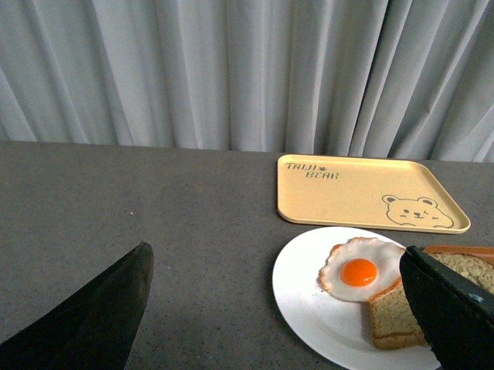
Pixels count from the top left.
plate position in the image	<309, 307>
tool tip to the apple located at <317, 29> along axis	Can't see any apple
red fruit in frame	No
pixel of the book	Book not found
